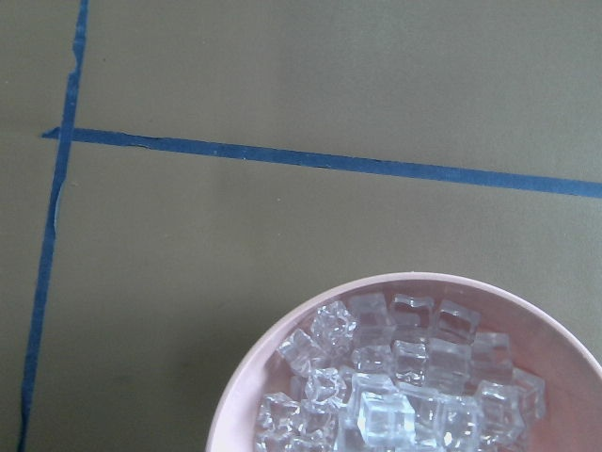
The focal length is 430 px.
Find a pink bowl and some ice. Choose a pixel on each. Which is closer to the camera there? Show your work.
Pink bowl: pixel (546, 350), depth: about 22.4 cm
Ice: pixel (304, 355), depth: about 25.1 cm
Compare the depths: 22.4 < 25.1
Closer to the camera: pink bowl
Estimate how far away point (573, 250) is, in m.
0.291
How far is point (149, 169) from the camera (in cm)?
31.7
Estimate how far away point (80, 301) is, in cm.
31.8
